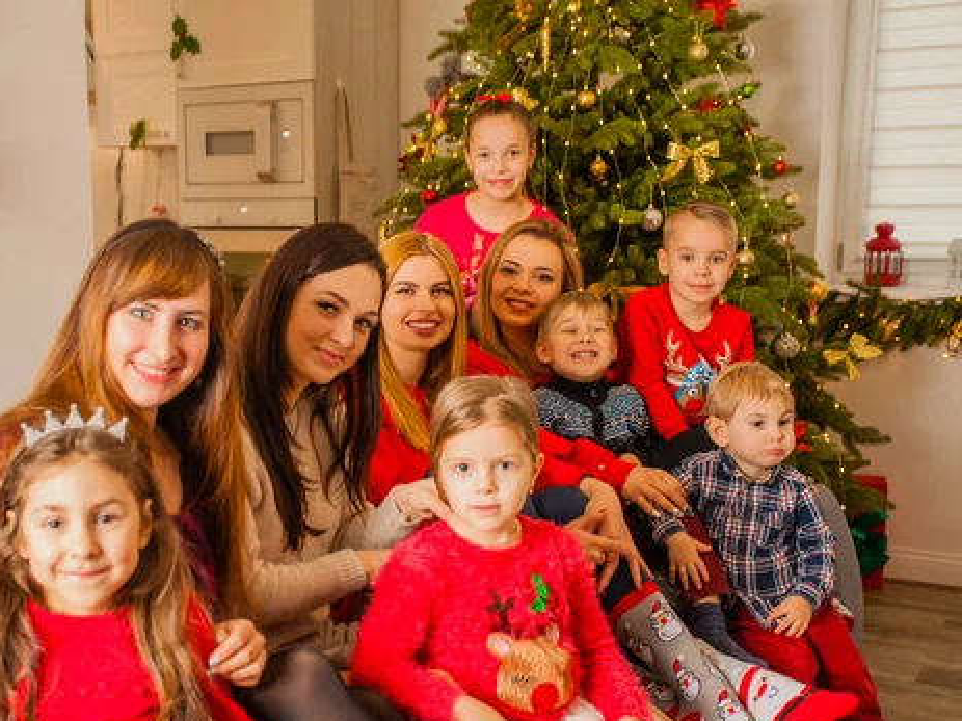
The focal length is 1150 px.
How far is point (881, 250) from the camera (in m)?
4.086
